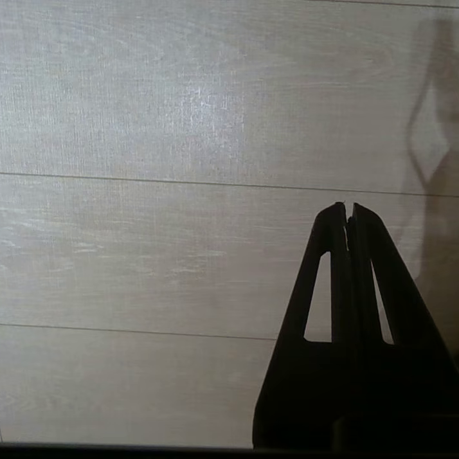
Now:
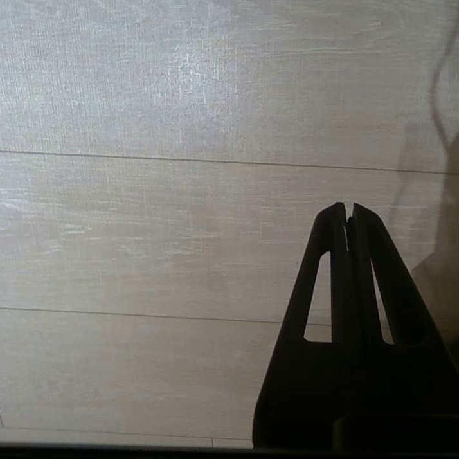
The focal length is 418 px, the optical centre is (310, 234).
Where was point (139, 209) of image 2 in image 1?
[149, 228]
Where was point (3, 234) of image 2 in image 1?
[19, 252]
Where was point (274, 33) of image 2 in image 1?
[278, 69]
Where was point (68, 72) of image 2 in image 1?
[90, 103]
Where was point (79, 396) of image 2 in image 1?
[81, 415]
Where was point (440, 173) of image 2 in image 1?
[430, 195]
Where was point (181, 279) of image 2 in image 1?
[186, 297]
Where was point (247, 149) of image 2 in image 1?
[251, 173]
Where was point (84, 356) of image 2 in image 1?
[88, 373]
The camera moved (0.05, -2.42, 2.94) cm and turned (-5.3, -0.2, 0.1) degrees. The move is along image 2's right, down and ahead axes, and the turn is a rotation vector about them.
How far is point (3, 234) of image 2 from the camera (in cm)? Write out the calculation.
Same point in image 1: (19, 252)
Lens distortion: small
With the camera's turn undone = (19, 252) rotated by (5.3, 0.2, -0.1) degrees = (21, 214)
Parallax in y = 214 - 234 = -20 px
Pixels from centre = 214 - 234 = -20 px
Depth = (focal length * move down - pixels from centre * move ahead) / parallax = (418 * (-2.42) - (-20) * 2.94) / (-20) = (-1011.56 - (-58.8)) / (-20) = -952.76 / (-20) = 47.6 cm
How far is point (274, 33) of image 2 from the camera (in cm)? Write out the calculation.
Same point in image 1: (278, 69)
Lens distortion: small
With the camera's turn undone = (278, 69) rotated by (5.3, 0.2, -0.1) degrees = (278, 23)
Parallax in y = 23 - 33 = -10 px
Pixels from centre = 23 - 234 = -211 px
Depth = (focal length * move down - pixels from centre * move ahead) / parallax = (418 * (-2.42) - (-211) * 2.94) / (-10) = (-1011.56 - (-620.34)) / (-10) = -391.22 / (-10) = 39.1 cm
